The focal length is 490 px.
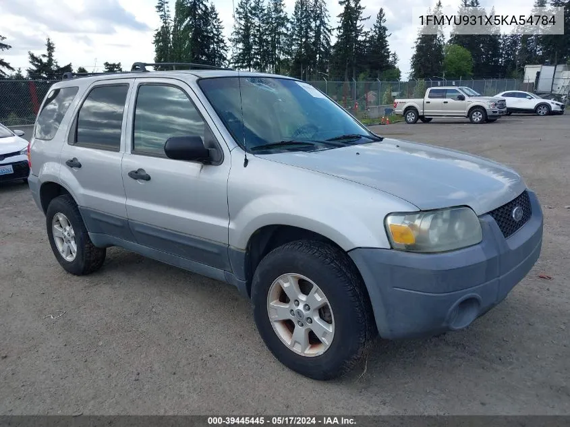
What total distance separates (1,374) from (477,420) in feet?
9.53

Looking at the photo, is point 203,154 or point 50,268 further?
point 50,268

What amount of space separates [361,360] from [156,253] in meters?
1.89

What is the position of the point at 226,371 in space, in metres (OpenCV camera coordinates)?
(-0.37, 1.01, 3.12)

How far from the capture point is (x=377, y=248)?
2.54 metres

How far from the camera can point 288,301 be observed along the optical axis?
10.2 ft

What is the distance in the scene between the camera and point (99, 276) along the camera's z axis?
15.8 ft

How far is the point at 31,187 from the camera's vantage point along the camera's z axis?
5.08m

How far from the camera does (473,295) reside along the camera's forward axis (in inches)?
102

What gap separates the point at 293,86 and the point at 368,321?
7.54ft

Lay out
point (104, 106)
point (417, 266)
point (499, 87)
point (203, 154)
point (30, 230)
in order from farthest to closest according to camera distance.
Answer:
point (499, 87), point (30, 230), point (104, 106), point (203, 154), point (417, 266)

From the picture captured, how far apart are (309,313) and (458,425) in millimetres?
983

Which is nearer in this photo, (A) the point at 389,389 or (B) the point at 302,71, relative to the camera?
(A) the point at 389,389

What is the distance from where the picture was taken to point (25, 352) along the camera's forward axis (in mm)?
3422

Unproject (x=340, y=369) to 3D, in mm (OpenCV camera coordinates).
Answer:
(319, 904, 2822)

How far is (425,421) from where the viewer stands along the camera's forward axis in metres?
2.59

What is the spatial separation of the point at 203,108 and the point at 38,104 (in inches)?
596

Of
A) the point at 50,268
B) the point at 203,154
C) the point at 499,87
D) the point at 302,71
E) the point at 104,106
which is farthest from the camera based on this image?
the point at 302,71

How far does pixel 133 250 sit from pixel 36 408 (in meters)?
1.63

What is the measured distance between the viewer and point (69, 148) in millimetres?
4531

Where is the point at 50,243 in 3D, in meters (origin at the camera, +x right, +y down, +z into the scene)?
(-2.38, 0.31, 4.97)

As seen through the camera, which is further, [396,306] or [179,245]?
[179,245]

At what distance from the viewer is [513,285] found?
2.90 meters
